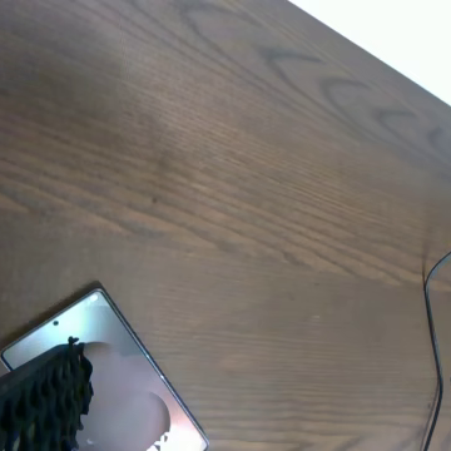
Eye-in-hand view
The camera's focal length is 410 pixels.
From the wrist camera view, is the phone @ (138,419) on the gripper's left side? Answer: yep
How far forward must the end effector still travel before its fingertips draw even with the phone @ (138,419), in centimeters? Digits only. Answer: 14.6
